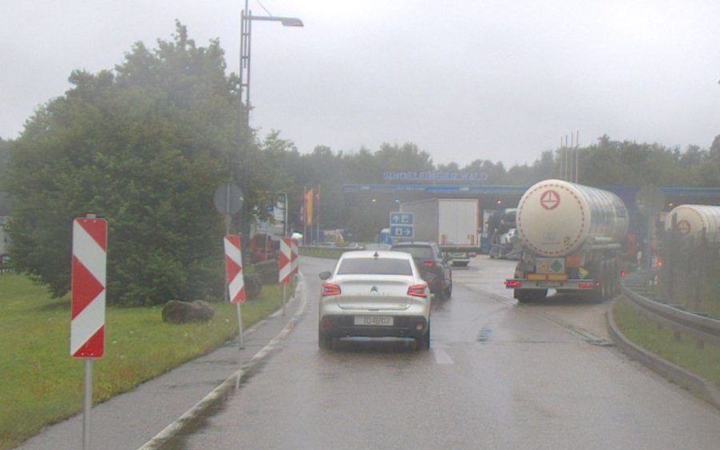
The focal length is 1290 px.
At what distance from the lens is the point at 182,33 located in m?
60.9

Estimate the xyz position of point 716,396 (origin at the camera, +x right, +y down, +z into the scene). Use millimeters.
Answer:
(3997, 1843, 14144)

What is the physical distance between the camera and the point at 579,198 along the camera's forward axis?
3464 cm

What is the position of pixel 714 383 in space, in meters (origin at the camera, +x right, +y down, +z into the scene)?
(4.09, 1.74, 14.53)

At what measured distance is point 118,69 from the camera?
202ft

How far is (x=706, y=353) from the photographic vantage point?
17.2 m

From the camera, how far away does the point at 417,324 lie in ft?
63.3

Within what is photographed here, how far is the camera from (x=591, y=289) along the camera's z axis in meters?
34.7

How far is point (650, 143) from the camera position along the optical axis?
3453cm

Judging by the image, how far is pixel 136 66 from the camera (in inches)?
2475

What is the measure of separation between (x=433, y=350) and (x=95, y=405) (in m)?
7.35

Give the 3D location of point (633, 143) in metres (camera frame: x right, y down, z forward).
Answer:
(7.41, -2.12, 34.56)

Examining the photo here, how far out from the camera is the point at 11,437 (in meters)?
9.99
